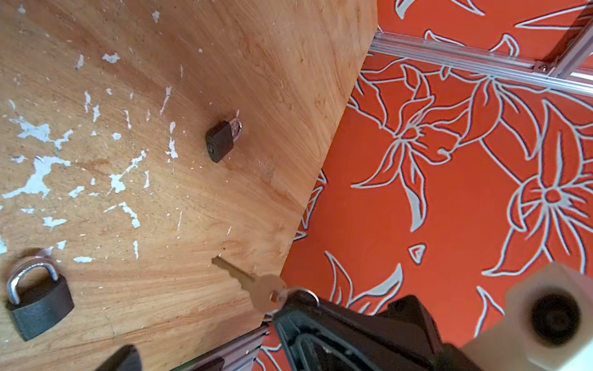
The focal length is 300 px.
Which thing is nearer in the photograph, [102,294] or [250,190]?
[102,294]

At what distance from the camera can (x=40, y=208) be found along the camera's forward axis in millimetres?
184

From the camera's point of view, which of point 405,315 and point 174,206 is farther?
point 174,206

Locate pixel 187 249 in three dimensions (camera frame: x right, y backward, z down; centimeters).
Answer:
(-12.3, -33.4, 6.7)

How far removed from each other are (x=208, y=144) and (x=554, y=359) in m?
0.282

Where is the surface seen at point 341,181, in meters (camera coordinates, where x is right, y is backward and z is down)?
(0.112, -0.765, -0.009)

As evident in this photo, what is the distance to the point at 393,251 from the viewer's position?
69.5 centimetres

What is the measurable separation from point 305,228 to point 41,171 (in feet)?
2.047

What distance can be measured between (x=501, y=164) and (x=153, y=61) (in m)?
0.711

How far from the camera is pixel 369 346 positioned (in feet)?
0.436

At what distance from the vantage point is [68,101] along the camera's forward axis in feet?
0.586

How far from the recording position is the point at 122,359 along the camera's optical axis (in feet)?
0.274

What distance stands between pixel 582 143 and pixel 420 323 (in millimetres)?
712

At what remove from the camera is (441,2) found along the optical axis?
2.082 feet

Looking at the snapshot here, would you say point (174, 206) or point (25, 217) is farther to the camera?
point (174, 206)

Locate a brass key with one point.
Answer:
(250, 286)

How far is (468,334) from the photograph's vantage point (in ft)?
2.033

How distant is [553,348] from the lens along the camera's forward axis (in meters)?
0.116
